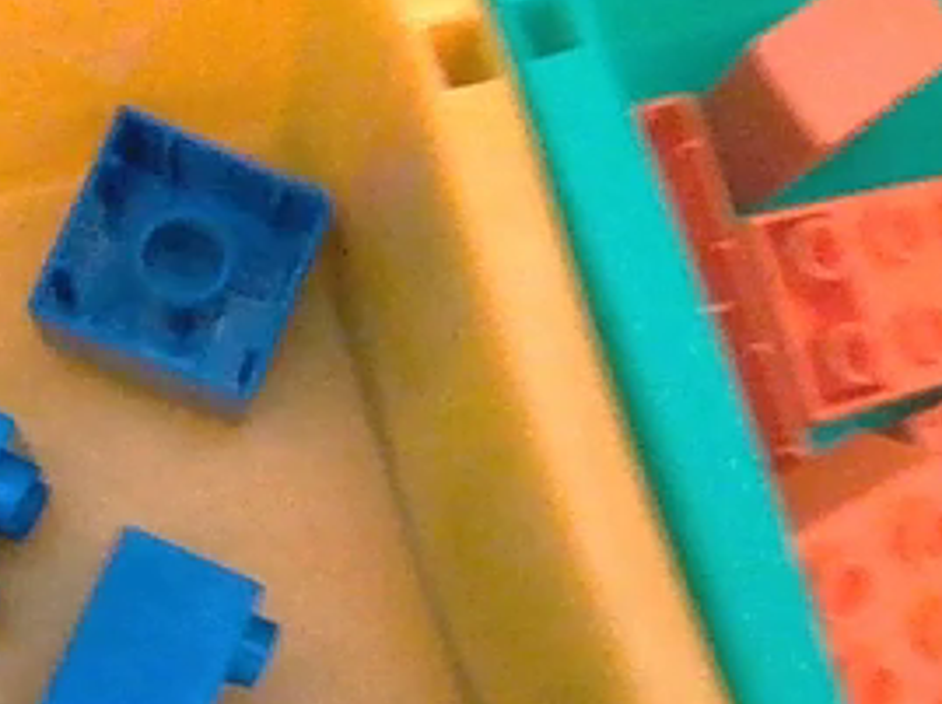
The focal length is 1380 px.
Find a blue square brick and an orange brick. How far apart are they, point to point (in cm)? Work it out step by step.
Blue square brick: at (187, 246), depth ≈ 19.1 cm
Orange brick: at (863, 43), depth ≈ 20.6 cm
Difference across the image ≈ 10.3 cm
Depth difference = 20.6 - 19.1 = 1.5 cm
Distance = √(difference across the image² + depth difference²) = √(10.3² + 1.5²) = 10.4 cm
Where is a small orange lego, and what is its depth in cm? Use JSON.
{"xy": [894, 551], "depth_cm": 18.7}
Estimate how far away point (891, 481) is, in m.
0.185
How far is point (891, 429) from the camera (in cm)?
22.3
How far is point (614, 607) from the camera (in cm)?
13.8
